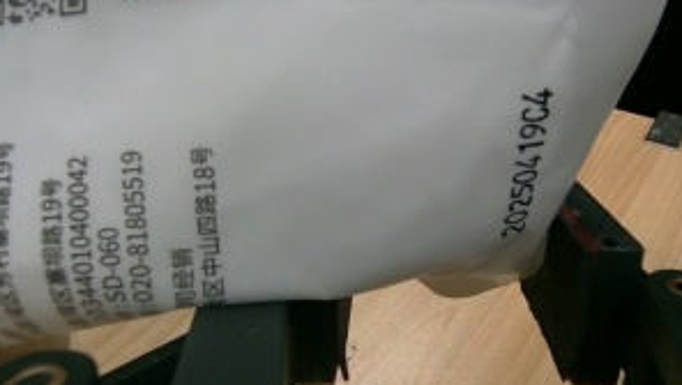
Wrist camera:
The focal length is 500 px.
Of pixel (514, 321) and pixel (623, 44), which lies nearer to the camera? pixel (623, 44)
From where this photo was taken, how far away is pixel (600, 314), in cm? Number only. 6.9
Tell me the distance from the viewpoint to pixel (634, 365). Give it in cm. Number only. 6.9
